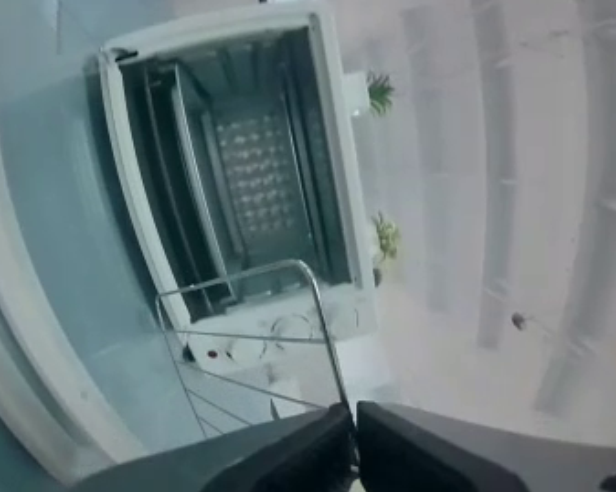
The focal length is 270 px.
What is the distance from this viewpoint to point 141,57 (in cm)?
25.7

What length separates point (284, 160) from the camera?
52.4cm

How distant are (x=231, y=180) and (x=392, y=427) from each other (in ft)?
1.66

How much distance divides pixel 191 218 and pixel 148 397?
0.22 meters

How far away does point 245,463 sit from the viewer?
62 mm

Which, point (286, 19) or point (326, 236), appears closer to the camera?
point (286, 19)

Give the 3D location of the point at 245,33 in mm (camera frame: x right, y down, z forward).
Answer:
(-74, -235, 269)

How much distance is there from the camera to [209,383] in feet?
1.41

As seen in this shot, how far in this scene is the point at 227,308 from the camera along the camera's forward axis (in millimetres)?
332

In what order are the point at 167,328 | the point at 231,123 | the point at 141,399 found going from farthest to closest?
the point at 231,123 → the point at 167,328 → the point at 141,399

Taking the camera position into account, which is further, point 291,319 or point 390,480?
point 291,319

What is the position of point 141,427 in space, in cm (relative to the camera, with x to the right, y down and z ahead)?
(-16.7, 17.0, 22.1)

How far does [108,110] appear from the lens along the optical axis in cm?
23.8

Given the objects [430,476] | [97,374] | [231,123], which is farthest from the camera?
[231,123]

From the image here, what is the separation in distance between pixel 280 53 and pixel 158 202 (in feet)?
0.79

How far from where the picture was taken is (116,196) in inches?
10.63

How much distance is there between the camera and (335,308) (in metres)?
0.33

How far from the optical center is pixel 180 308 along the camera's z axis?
1.032ft

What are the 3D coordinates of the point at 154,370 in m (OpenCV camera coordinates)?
(-0.177, 0.136, 0.280)

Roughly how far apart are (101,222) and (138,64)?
6.97 inches

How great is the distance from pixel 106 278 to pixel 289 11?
1.056 ft

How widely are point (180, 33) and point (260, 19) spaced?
0.279 feet

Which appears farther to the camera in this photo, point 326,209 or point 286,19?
point 326,209
